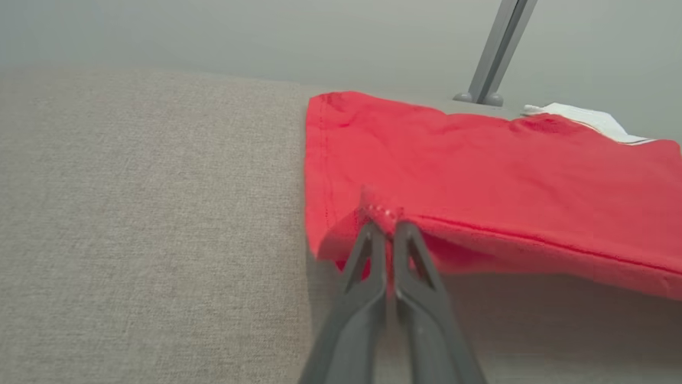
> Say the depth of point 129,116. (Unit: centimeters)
33.0
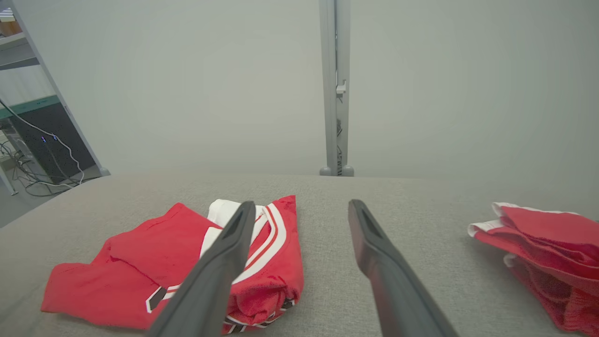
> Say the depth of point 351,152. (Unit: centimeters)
73.8
